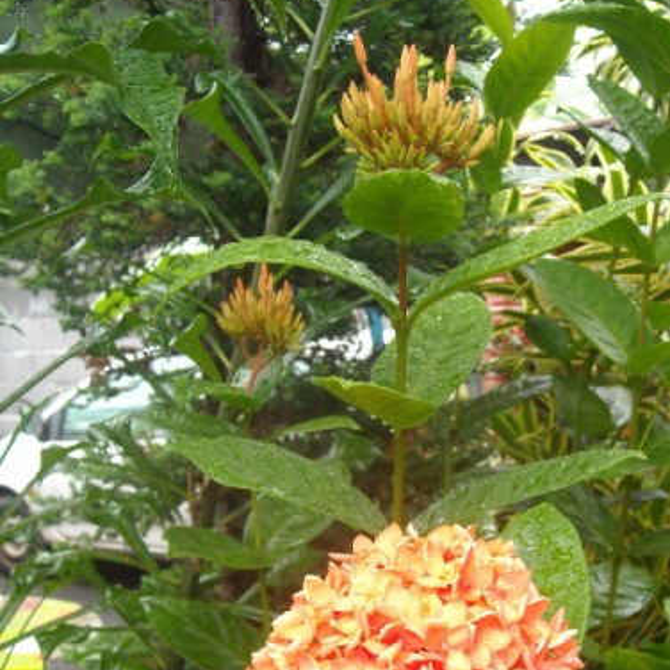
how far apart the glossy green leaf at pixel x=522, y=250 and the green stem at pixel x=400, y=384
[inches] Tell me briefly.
Estimated: 3.1 inches.
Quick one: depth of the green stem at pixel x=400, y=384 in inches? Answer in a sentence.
It's roughly 19.1 inches from the lens.
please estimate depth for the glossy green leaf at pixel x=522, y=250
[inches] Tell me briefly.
About 16.7 inches.
